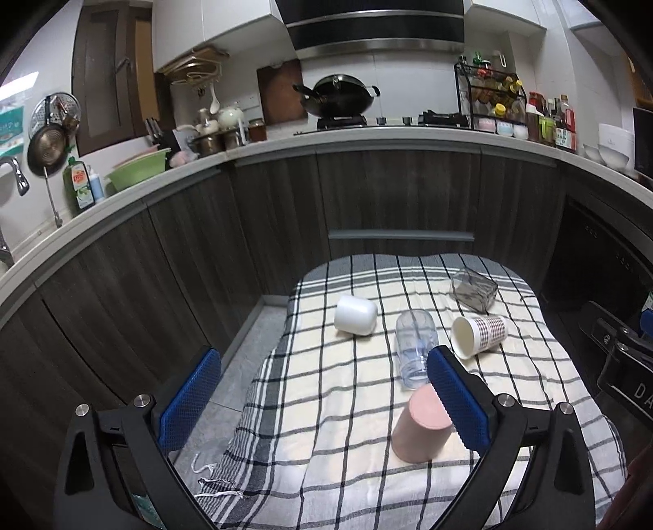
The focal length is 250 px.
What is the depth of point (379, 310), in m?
0.496
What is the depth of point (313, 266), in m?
1.086
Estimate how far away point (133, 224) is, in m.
0.514
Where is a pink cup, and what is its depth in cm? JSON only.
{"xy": [423, 429], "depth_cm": 19.4}
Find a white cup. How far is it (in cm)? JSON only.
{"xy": [354, 313], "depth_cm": 41.7}
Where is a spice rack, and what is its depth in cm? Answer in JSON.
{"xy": [481, 89], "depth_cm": 75.4}
